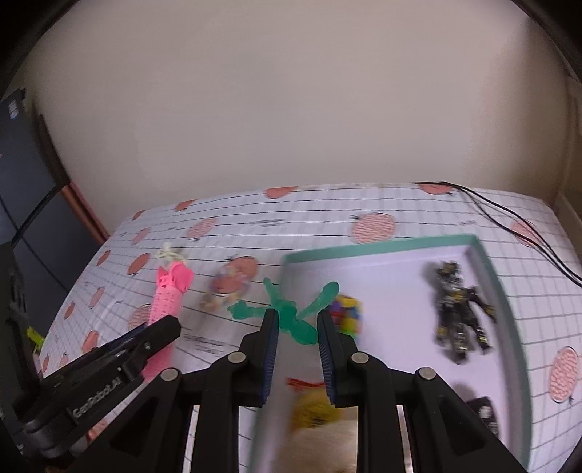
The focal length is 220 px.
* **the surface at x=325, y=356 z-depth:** 91mm
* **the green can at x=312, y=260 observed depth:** No green can visible
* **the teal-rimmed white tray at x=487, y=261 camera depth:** 172mm
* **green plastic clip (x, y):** x=291, y=313
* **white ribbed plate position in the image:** No white ribbed plate in view
